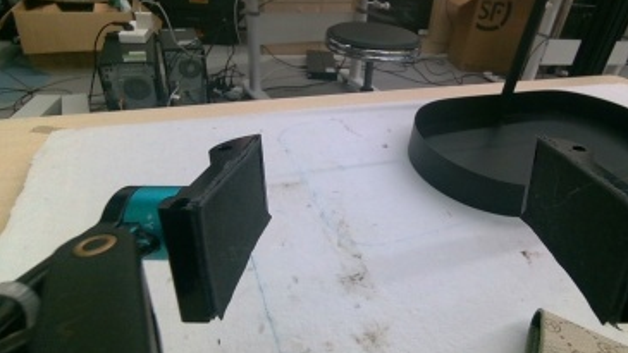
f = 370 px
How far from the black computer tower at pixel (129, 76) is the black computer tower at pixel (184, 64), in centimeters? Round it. Around 26 cm.
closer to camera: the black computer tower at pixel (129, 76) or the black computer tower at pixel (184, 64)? The black computer tower at pixel (129, 76).
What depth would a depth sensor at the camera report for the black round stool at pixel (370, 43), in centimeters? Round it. Around 112 cm.
